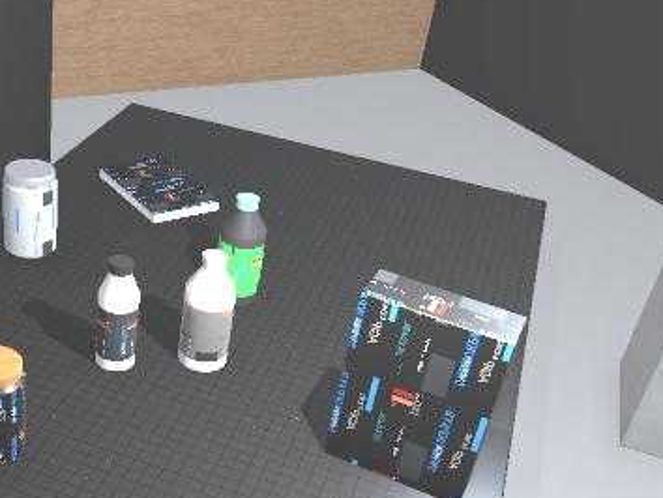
depth reading for the bottle seen at <206, 315> (inches): 45.9
Euclidean the box seen at <422, 384>–the bottle seen at <206, 315> (inches): 11.4
viewer distance to the box seen at <422, 384> (inches): 40.4
farther target (pixel <371, 380>, pixel <73, 270>): pixel <73, 270>
